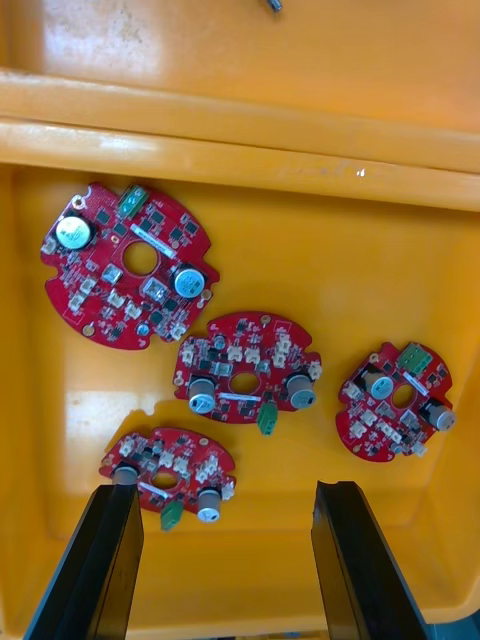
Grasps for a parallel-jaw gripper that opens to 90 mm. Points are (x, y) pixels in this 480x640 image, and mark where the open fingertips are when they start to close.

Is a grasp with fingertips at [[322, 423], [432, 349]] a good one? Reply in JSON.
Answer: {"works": true}

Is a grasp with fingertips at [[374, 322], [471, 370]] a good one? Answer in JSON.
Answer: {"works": false, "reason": "off_balance"}

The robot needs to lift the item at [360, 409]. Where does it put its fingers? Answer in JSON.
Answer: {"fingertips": [[336, 443], [439, 369]]}

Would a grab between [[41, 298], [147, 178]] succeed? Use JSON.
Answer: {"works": true}

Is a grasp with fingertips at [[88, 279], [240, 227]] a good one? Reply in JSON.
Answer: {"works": false, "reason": "finger_hits_object"}

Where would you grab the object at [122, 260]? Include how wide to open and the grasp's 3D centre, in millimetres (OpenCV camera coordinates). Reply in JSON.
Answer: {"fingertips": [[90, 345], [208, 254]], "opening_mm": 90, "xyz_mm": [-48, -5, 229]}

